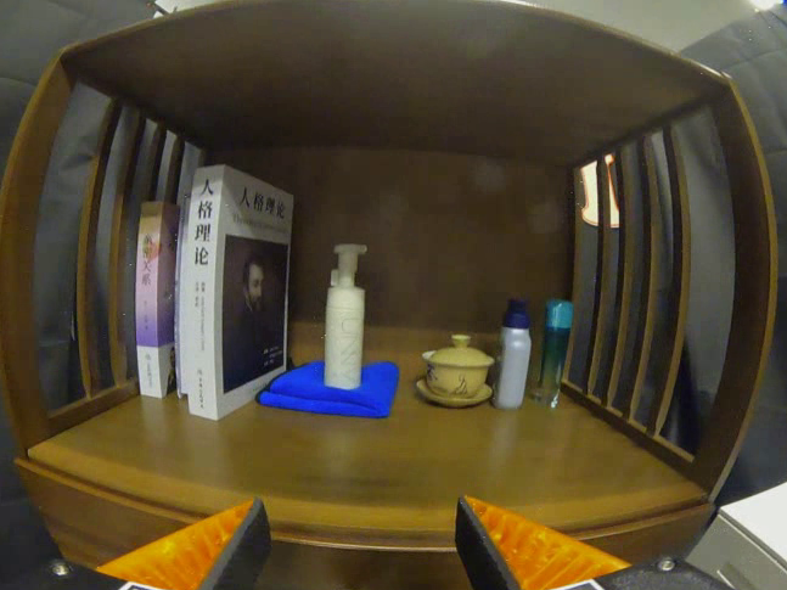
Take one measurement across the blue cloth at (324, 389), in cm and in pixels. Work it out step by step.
Physical size ≈ 13.8 cm
Edges: (266, 389), (395, 389)
Size in pixels = 395 - 266 = 129 px
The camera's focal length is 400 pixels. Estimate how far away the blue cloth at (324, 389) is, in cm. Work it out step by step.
Depth = focal length · physical size / size in pixels = 400 · 13.8 / 129 = 42.8 cm
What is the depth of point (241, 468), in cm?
27.0
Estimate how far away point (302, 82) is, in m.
0.294
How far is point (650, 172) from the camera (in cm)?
28.5
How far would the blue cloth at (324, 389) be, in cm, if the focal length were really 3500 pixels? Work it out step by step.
Depth = focal length · physical size / size in pixels = 3500 · 13.8 / 129 = 374.4 cm
